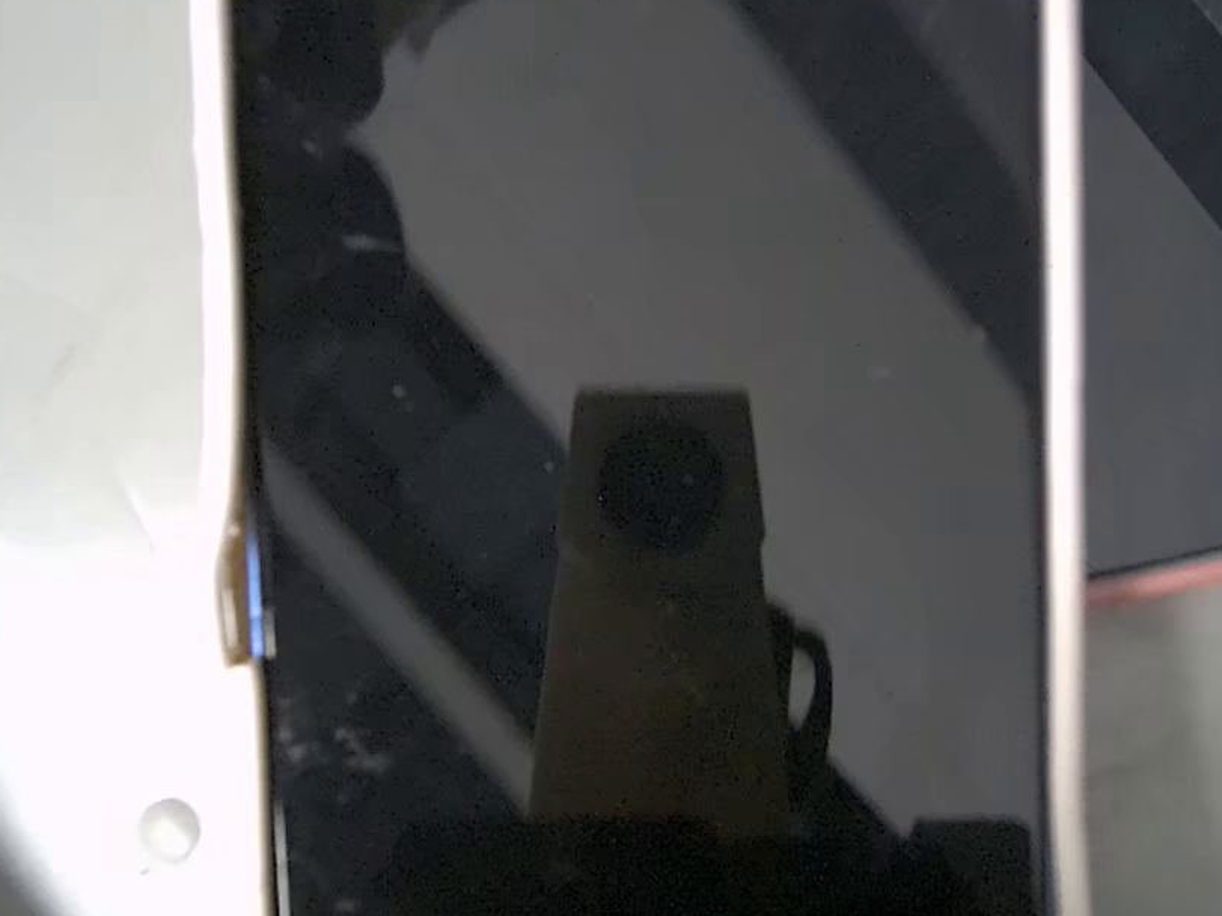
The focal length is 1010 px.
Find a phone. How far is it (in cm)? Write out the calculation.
Location: (642, 59)
Edge pixels: (222, 633), (1076, 620)
Apparent span = √((1076 − 222)² + (633 − 620)²) = 854 px
Physical span ≈ 7.7 cm
Distance from the camera = focal length × physical span ÷ apparent span = 1010 × 7.7 ÷ 854 = 9.1 cm
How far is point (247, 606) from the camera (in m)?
0.092
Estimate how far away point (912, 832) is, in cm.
9.1
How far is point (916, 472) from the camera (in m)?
0.092
